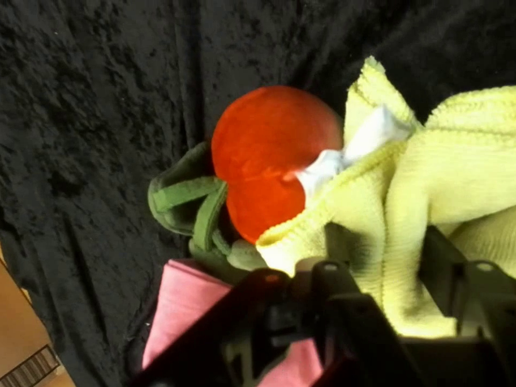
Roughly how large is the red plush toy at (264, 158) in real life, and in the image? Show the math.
True size ~ 6.6 cm
Opposite edges: (229, 217), (305, 91)
Size in pixels = sqrt((305 - 229)**2 + (217 - 91)**2) = 147 px
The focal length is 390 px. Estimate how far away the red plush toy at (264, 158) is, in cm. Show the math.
Depth = focal length * true size / size in pixels = 390 * 6.6 / 147 = 17.5 cm
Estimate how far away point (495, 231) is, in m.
0.14
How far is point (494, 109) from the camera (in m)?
0.13
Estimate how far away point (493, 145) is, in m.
0.13
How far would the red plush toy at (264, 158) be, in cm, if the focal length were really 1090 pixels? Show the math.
Depth = focal length * true size / size in pixels = 1090 * 6.6 / 147 = 48.9 cm
